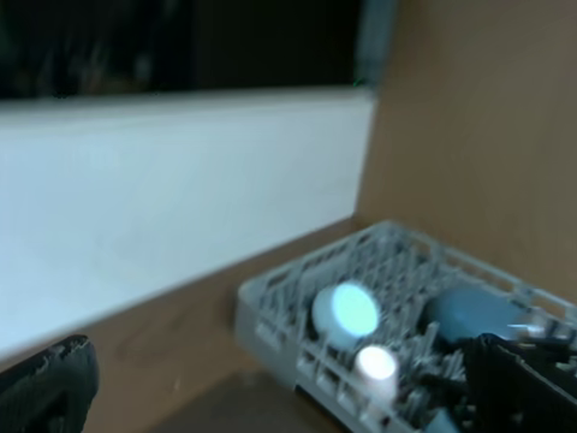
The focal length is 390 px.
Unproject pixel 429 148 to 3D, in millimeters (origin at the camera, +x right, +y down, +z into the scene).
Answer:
(369, -177, 1028)

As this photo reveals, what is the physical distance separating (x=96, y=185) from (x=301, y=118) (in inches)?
19.14

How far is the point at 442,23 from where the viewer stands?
93.5cm

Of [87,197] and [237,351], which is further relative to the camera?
[237,351]

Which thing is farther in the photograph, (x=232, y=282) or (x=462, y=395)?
(x=232, y=282)

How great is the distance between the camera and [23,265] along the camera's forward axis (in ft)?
1.918

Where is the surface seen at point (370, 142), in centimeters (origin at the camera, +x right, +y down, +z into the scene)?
(24.1, -21.7, 115.4)

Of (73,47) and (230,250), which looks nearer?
(73,47)

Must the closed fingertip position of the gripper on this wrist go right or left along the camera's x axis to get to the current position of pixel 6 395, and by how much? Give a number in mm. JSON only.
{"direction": "left", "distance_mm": 46}

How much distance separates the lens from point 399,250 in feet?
3.171

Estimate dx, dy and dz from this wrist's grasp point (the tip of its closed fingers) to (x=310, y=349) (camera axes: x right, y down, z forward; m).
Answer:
(0.036, 0.161, 0.477)

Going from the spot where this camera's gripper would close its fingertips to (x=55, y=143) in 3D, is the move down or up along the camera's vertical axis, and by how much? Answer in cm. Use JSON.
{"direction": "up", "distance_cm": 14.1}

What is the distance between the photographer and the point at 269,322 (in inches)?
24.66

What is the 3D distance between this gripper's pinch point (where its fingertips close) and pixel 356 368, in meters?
0.501

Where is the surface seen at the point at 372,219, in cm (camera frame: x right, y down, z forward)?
(25.6, 1.0, 120.6)

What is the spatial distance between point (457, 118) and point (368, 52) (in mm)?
314

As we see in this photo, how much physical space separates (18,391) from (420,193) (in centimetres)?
108.8

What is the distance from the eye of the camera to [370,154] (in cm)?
116.3

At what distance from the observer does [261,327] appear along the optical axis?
25.43 inches

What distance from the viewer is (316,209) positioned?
3.556ft

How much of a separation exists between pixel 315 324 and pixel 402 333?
17.4 centimetres

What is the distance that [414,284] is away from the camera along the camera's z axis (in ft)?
2.851

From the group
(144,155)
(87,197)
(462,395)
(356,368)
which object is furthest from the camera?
(144,155)

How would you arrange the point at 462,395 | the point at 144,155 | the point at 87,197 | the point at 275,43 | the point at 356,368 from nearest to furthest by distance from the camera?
1. the point at 462,395
2. the point at 356,368
3. the point at 87,197
4. the point at 144,155
5. the point at 275,43

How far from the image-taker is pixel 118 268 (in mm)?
705

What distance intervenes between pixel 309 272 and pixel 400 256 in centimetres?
26.3

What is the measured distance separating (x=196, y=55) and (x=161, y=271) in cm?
42.3
